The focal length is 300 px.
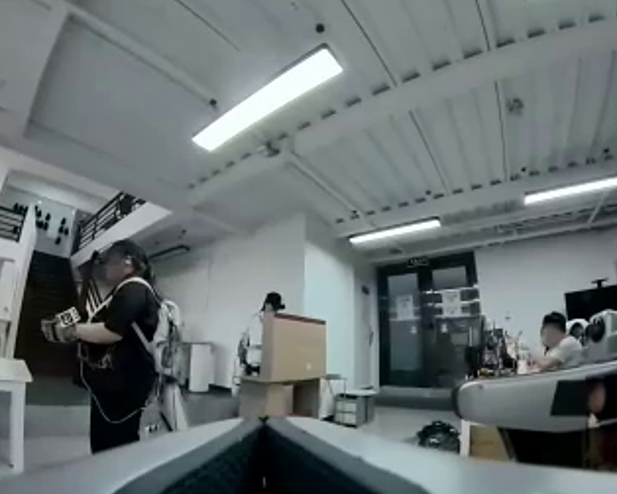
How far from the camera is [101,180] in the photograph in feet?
8.421

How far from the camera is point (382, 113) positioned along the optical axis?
2.239 meters

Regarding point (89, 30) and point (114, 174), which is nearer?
point (89, 30)

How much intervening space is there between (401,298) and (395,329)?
0.564m

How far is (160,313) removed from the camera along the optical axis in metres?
1.299

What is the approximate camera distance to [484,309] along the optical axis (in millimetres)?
4495

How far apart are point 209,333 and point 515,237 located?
5.056 meters

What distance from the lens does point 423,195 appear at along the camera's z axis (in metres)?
3.824

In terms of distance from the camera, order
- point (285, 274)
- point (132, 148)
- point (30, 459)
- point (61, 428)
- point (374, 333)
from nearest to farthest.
1. point (30, 459)
2. point (61, 428)
3. point (132, 148)
4. point (285, 274)
5. point (374, 333)

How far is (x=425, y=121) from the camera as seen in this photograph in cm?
254.5

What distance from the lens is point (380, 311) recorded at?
5.283 meters

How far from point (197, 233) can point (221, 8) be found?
372.5cm

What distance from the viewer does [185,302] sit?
4.715m

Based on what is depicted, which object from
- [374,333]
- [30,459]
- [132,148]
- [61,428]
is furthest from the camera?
[374,333]

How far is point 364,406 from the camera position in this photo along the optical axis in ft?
11.779

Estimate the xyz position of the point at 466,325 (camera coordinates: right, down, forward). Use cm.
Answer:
(259.4, 122.7, 450.6)

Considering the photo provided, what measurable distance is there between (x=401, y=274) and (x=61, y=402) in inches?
209.43

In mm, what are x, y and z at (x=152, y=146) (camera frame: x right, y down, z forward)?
(-1535, -1041, 2652)

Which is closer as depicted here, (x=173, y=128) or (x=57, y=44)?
(x=57, y=44)

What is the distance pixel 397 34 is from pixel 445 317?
4258 mm

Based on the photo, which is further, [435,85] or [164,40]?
[435,85]

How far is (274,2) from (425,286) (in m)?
4.677

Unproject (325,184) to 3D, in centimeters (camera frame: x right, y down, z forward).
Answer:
(20.2, -74.3, 348.4)
